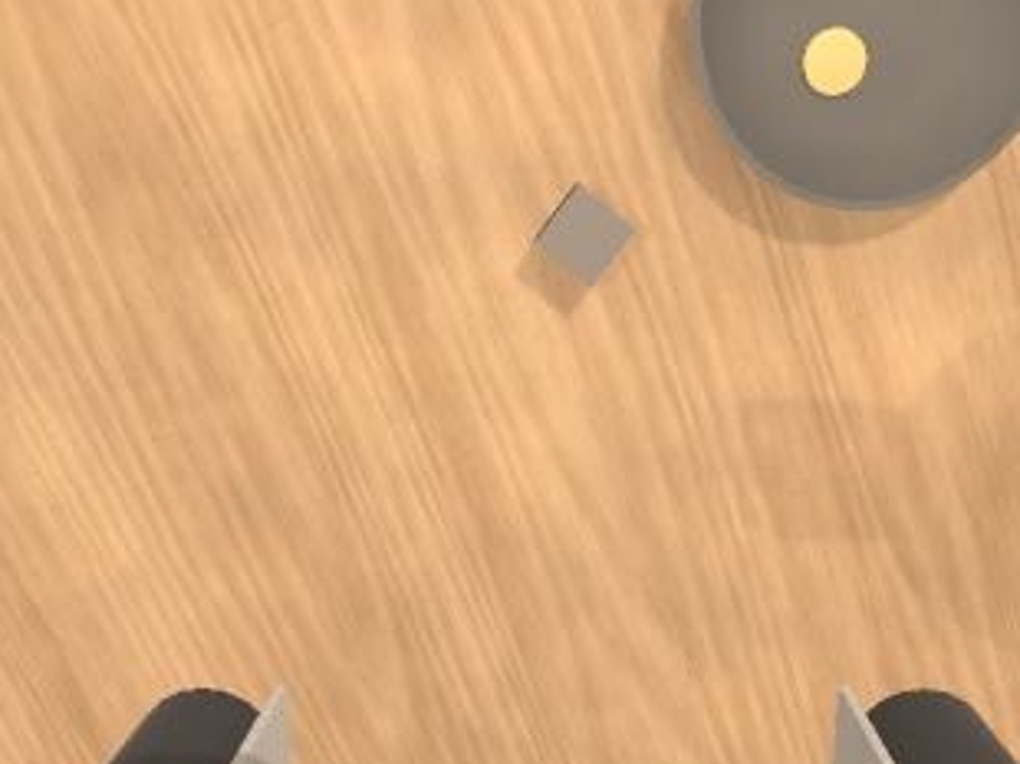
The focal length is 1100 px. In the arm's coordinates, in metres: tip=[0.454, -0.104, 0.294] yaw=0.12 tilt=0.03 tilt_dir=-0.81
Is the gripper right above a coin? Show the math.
Coin: pixel (834, 60)
Spot straight below the gripper: (544, 319)
Offset right in the image ≈ 0.092 m
Offset up in the image ≈ 0.082 m
Image right, in the arm's axes = (cos(yaw), sin(yaw)) = (cos(0.12), sin(0.12)) = (0.993, 0.120)
Image up, in the arm's axes = (-sin(yaw), cos(yaw)) = (-0.120, 0.993)
Move = offset right × image right + offset up × image up = 0.092 × (0.993, 0.120) + 0.082 × (-0.120, 0.993) = (0.082, 0.092) m
Goal = tip + move = (0.454, -0.104) + (0.082, 0.092) = (0.536, -0.012) m
Distance to move = √(0.082² + 0.092²) = 0.123 m
Lined up (within 0.02 m)? 0.123 ≥ 0.02, so no
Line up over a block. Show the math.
Block: pixel (584, 235)
Spot straight below the gripper: (544, 319)
Offset right in the image ≈ 0.013 m
Offset up in the image ≈ 0.030 m
Image right, in the arm's axes = (cos(yaw), sin(yaw)) = (cos(0.12), sin(0.12)) = (0.993, 0.120)
Image up, in the arm's axes = (-sin(yaw), cos(yaw)) = (-0.120, 0.993)
Move = offset right × image right + offset up × image up = 0.013 × (0.993, 0.120) + 0.030 × (-0.120, 0.993) = (0.009, 0.031) m
Goal = tip + move = (0.454, -0.104) + (0.009, 0.031) = (0.463, -0.073) m
Distance to move = √(0.009² + 0.031²) = 0.032 m
Lined up before moving (within 0.02 m)? 0.032 ≥ 0.02, so no
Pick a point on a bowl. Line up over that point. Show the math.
Bowl: pixel (916, 8)
Spot straight below the gripper: (544, 319)
Offset right in the image ≈ 0.117 m
Offset up in the image ≈ 0.097 m
Image right, in the arm's axes = (cos(yaw), sin(yaw)) = (cos(0.12), sin(0.12)) = (0.993, 0.120)
Image up, in the arm's axes = (-sin(yaw), cos(yaw)) = (-0.120, 0.993)
Move = offset right × image right + offset up × image up = 0.117 × (0.993, 0.120) + 0.097 × (-0.120, 0.993) = (0.105, 0.110) m
Goal = tip + move = (0.454, -0.104) + (0.105, 0.110) = (0.559, 0.006) m
Distance to move = √(0.105² + 0.110²) = 0.152 m
Lined up before moving (within 0.02 m)? 0.152 ≥ 0.02, so no
